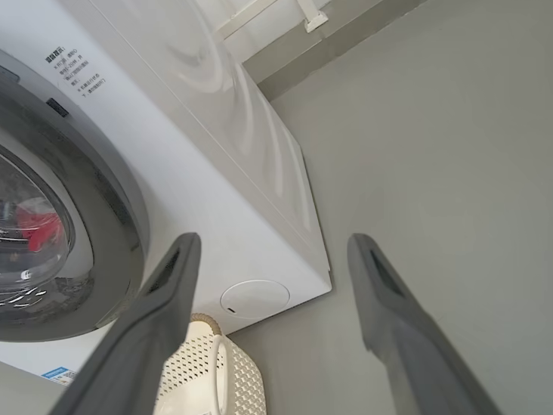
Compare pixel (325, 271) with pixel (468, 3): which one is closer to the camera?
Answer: Should be pixel (325, 271).
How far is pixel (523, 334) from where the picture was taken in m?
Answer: Somewhere near 0.441 m.
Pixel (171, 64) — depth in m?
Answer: Looks like 0.435 m.
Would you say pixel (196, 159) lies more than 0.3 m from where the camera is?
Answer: yes
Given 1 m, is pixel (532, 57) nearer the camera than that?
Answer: yes
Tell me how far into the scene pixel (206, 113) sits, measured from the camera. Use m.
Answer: Roughly 0.459 m from the viewpoint.
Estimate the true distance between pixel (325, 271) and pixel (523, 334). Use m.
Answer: About 0.264 m apart.
